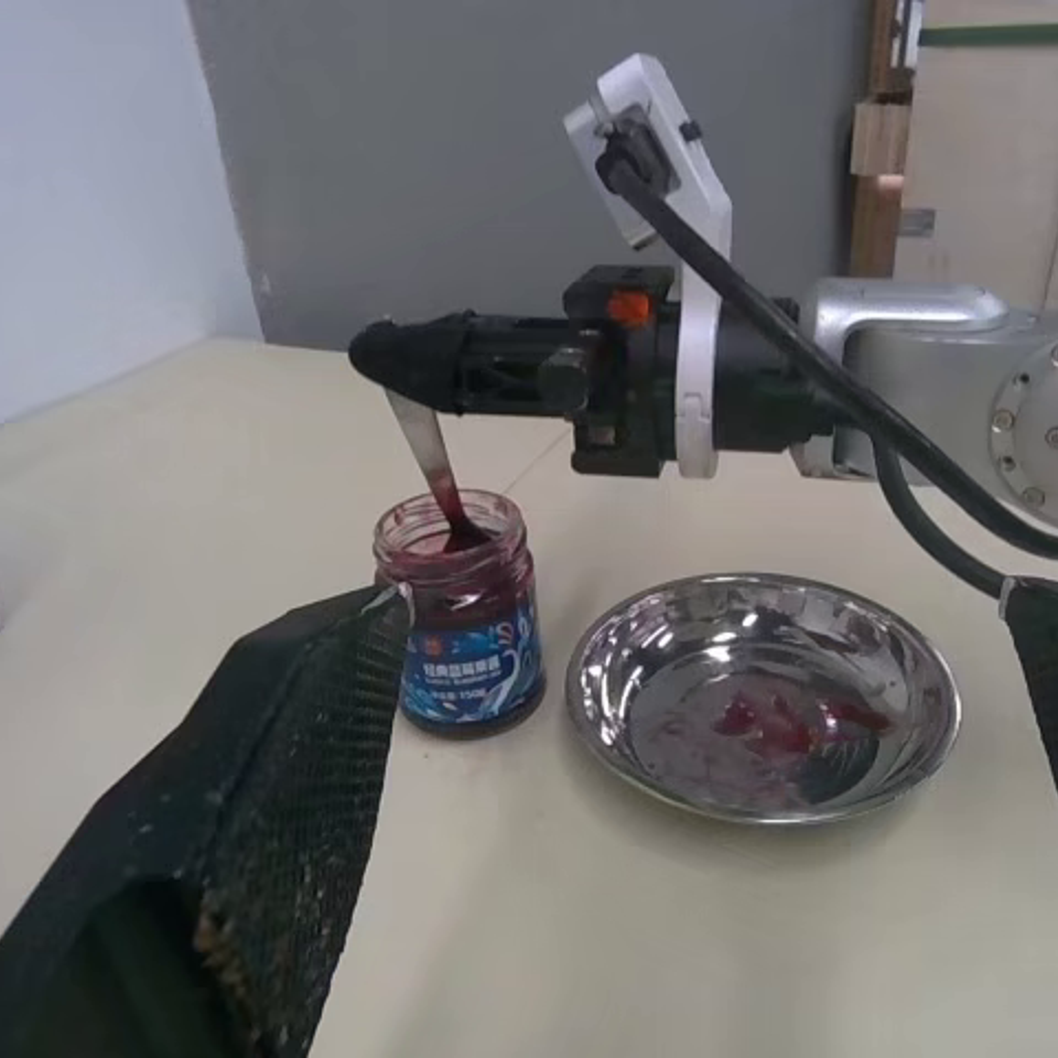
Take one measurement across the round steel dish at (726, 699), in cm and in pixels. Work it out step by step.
Physical span ≈ 13.8 cm
Endpoints: (567, 699), (959, 699)
Span in pixels = 959 - 567 = 392 px
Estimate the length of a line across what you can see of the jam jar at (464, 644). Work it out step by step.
Physical span ≈ 7.8 cm
Endpoints: (449, 527), (477, 735)
Span in pixels = √((477 - 449)² + (735 - 527)²) = 210 px
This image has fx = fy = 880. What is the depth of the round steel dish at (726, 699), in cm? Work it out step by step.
Distance from the camera = focal length · physical span / span in pixels = 880 · 13.8 / 392 = 31.0 cm
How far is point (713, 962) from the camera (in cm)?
24.6
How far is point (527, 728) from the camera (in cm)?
33.3
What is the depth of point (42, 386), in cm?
66.1
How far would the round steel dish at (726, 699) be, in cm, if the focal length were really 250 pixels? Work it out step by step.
Distance from the camera = focal length · physical span / span in pixels = 250 · 13.8 / 392 = 8.8 cm
